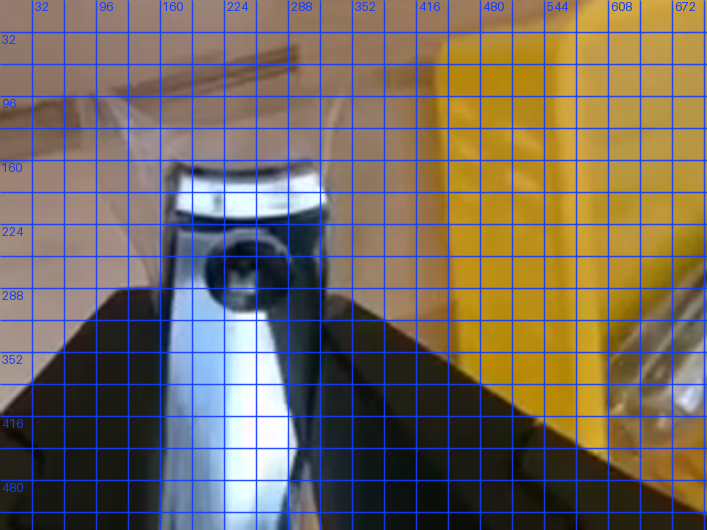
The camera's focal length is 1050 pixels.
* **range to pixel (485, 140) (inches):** 6.5
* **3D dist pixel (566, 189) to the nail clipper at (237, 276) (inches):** 2.1
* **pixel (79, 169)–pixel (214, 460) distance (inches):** 2.9
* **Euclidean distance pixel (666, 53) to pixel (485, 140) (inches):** 2.3
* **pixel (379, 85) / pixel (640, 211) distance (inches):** 2.4
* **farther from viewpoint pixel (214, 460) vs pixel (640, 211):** pixel (640, 211)
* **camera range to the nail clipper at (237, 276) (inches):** 3.9
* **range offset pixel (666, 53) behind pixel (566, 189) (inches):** 2.7
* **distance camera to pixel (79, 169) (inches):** 6.5
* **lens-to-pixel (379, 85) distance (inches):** 7.2
